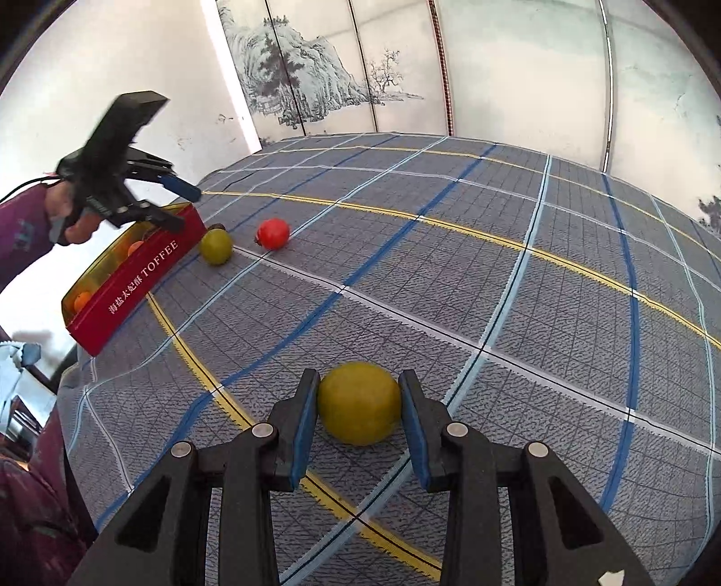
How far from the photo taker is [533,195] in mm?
261

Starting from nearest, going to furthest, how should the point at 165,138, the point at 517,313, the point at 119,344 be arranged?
the point at 517,313
the point at 119,344
the point at 165,138

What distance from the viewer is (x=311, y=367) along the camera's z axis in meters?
0.155

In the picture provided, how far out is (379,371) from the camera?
0.343ft

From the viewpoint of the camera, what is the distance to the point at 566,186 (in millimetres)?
273

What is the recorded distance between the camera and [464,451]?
2.44 inches

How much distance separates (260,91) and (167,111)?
24.20 inches

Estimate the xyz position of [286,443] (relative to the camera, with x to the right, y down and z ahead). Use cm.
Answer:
(-2.1, 4.3, 6.9)

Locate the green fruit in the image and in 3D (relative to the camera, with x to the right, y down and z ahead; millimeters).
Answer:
(216,246), at (-144, -48, 250)

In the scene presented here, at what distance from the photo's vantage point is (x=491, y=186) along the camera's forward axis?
285 mm

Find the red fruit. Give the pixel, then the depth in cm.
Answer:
(273,233), 24.5 cm

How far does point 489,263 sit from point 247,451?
193 millimetres

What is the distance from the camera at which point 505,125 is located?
621 millimetres

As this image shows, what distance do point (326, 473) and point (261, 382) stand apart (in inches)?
2.72

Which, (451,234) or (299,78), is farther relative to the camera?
(299,78)

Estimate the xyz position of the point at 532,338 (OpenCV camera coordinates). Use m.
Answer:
(0.102, 0.026, 0.140)

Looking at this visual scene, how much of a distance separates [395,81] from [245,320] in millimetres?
1059

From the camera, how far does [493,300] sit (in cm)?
16.7

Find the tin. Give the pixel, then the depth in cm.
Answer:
(130, 284), 24.1 cm

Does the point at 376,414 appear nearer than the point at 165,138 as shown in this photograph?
Yes
